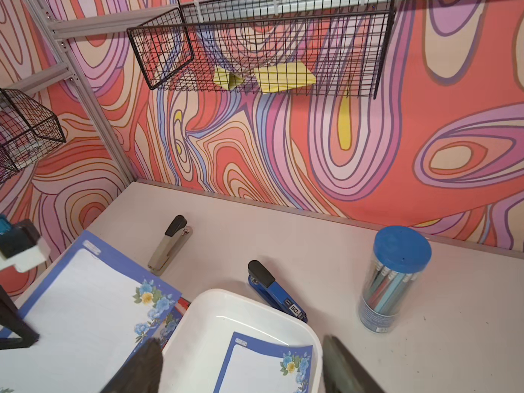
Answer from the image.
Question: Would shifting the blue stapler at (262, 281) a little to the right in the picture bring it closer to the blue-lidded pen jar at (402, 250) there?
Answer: yes

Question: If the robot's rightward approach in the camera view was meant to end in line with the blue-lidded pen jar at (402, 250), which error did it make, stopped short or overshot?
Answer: stopped short

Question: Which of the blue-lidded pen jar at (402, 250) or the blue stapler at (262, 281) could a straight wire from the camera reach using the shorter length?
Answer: the blue-lidded pen jar

